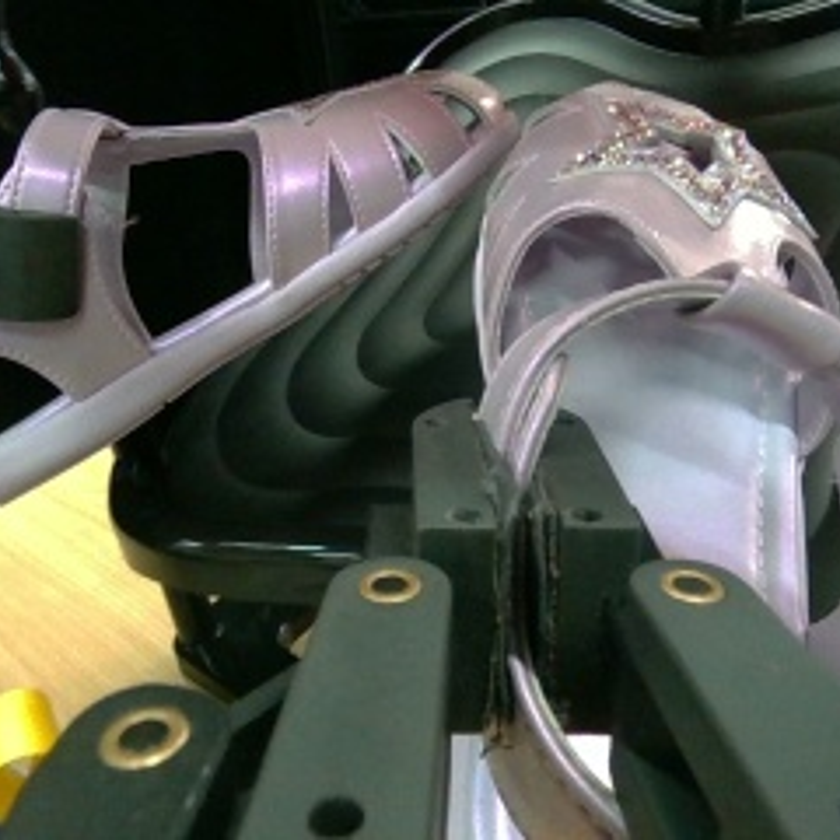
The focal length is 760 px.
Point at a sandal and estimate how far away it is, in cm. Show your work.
Position in the image: (372, 155)
Opposite edges: (115, 121), (259, 340)
Apparent span = √((259 - 115)² + (340 - 121)²) = 262 px
Real span ≈ 6.3 cm
Depth = focal length × real span / apparent span = 760 × 6.3 / 262 = 18.3 cm
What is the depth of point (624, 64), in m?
0.302
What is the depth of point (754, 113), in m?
0.264
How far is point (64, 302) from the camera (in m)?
0.169
